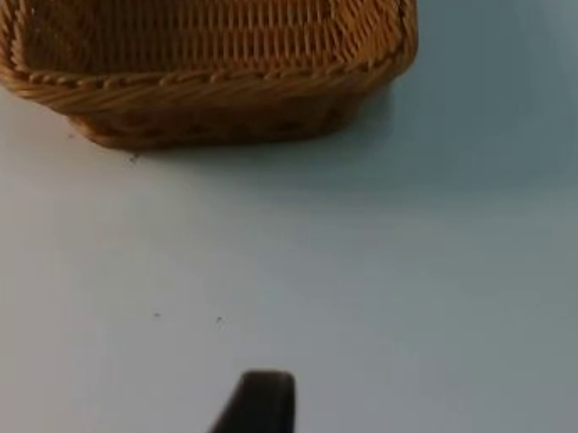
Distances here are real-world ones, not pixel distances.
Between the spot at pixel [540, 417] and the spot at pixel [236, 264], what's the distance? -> 150 millimetres
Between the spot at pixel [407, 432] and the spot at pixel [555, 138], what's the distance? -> 183 millimetres
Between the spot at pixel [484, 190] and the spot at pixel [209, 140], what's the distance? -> 139 millimetres
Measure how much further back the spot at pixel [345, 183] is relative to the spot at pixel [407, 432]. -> 82 millimetres
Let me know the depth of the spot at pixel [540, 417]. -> 422 millimetres
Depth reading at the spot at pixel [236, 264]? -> 473 millimetres
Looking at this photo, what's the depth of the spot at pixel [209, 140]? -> 513 millimetres
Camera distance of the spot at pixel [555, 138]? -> 517 millimetres
